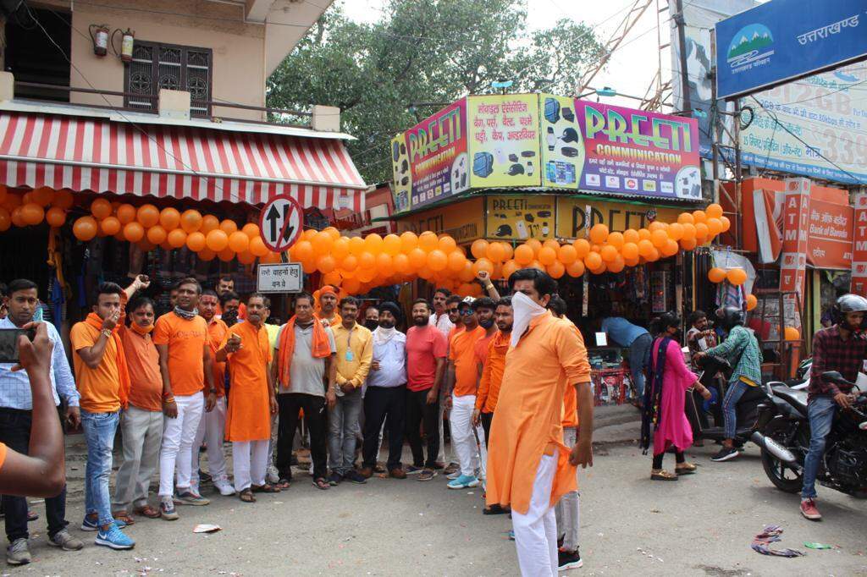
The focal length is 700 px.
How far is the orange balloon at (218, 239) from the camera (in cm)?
908.6
